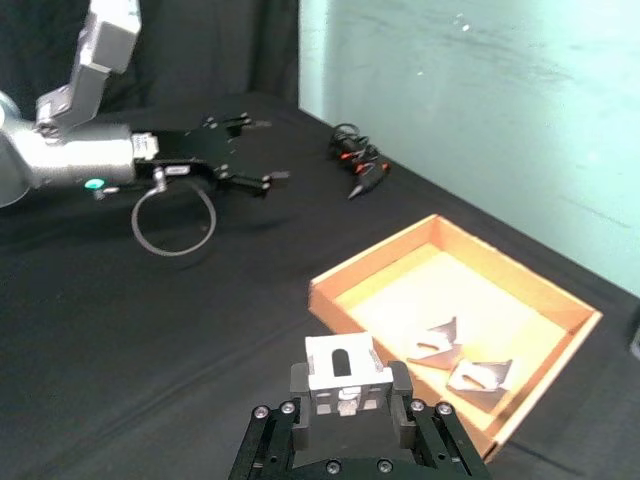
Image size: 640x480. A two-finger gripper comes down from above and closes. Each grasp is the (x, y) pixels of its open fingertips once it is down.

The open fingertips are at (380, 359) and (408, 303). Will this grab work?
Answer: No

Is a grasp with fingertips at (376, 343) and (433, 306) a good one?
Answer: No

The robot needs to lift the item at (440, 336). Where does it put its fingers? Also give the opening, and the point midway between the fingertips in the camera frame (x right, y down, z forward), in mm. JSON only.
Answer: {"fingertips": [[444, 377], [464, 341]], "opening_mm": 49, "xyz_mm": [122, 106, 353]}

